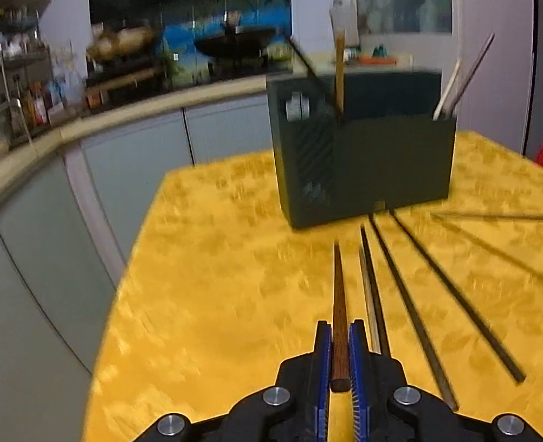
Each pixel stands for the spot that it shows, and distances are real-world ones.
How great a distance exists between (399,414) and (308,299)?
8.34 inches

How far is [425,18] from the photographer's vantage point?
83.8cm

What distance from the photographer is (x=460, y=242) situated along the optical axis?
30.7 centimetres

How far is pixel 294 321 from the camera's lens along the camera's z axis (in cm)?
25.6

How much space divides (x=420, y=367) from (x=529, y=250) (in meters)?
0.201

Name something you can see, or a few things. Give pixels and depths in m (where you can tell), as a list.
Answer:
- yellow table (228,303): 0.287 m
- dark green utensil holder (363,151): 0.334 m
- reddish-brown chopstick (339,303)
- kitchen counter (11,162)

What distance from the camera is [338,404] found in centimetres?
18.6

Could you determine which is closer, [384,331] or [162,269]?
[384,331]

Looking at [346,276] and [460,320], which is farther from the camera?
[346,276]

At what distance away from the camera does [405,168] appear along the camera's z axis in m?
0.354

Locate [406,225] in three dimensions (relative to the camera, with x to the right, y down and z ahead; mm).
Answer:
(149, 4, 350)

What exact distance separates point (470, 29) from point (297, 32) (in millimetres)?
885

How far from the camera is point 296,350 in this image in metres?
0.232

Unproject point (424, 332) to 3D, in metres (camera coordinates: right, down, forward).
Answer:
(0.111, 0.082, 0.218)

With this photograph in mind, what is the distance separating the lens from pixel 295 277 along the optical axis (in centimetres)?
30.4

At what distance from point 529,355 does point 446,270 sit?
0.378 ft

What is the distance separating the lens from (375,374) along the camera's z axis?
8.3cm

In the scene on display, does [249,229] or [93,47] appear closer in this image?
[249,229]
